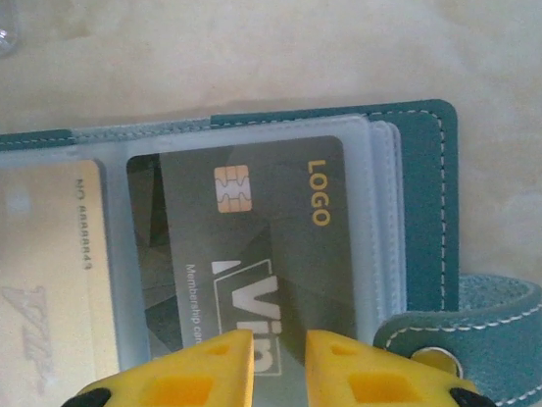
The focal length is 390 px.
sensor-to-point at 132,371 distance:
70 millimeters.
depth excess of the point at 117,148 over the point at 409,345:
24 millimeters.
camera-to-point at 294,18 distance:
96 millimeters.
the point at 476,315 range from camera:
74 millimeters.
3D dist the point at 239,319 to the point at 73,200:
55 millimeters.
